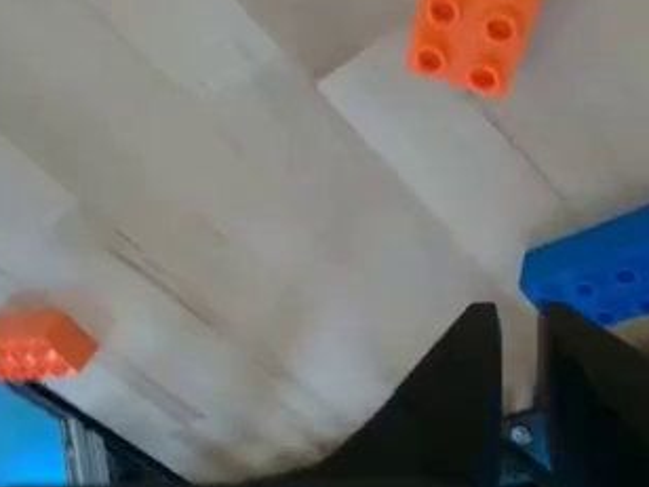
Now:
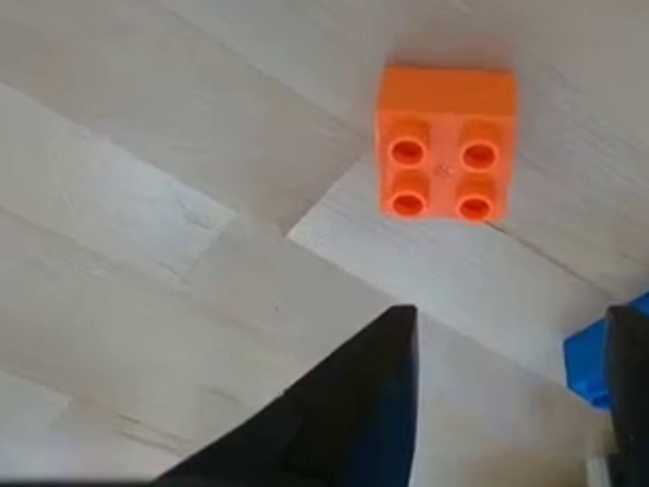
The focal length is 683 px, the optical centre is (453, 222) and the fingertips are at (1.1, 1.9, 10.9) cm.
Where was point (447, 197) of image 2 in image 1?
[462, 61]
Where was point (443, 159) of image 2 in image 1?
[469, 25]
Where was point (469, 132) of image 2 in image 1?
[496, 7]
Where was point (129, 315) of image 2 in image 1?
[157, 129]
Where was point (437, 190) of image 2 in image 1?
[456, 53]
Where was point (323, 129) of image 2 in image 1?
out of view
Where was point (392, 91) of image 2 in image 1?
out of view
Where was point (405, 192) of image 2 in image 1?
[429, 48]
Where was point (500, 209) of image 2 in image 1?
[502, 90]
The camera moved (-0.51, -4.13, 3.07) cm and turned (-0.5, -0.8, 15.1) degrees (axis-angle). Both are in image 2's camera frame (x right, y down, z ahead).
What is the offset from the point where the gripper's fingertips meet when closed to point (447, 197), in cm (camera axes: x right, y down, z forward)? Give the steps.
Match in image 1: (462, 61)
Lens distortion: small
With the camera's turn undone = (462, 61) rotated by (0.5, 0.8, -15.1) degrees = (428, 57)
Parallax in y = 57 − 197 = -140 px
Pixels from centre = 57 − 222 = -165 px
Depth = (focal length × move down − pixels from centre × move ahead) / parallax = (683 × (-4.13) − (-165) × 3.07) / (-140) = (-2820.79 − (-506.55)) / (-140) = -2314.24 / (-140) = 16.5 cm
Right of the camera = (x − centre x) × depth / focal length = (447 − 453) × 16.5 / 683 = -0.1 cm
Down from the camera = (y − centre y) × depth / focal length = (197 − 222) × 16.5 / 683 = -0.6 cm
From the fingertips = (right, down, depth) − fingertips = (-0.1, -0.6, 16.5) − (1.1, 1.9, 10.9) = (-1.2, -2.5, 5.6) cm
Would closing now pinch that exact spot? no
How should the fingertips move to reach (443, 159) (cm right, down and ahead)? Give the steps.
Match in image 1: (469, 25)
Lens distortion: small
With the camera's turn undone = (469, 25) rotated by (0.5, 0.8, -15.1) degrees = (426, 20)
Parallax in y = 20 − 159 = -139 px
Pixels from centre = 20 − 222 = -202 px
Depth = (focal length × move down − pixels from centre × move ahead) / parallax = (683 × (-4.13) − (-202) × 3.07) / (-139) = (-2820.79 − (-620.14)) / (-139) = -2200.65 / (-139) = 15.8 cm
Right of the camera = (x − centre x) × depth / focal length = (443 − 453) × 15.8 / 683 = -0.2 cm
Down from the camera = (y − centre y) × depth / focal length = (159 − 222) × 15.8 / 683 = -1.5 cm
From the fingertips = (right, down, depth) − fingertips = (-0.2, -1.5, 15.8) − (1.1, 1.9, 10.9) = (-1.3, -3.4, 4.9) cm
Would closing now pinch that exact spot? no
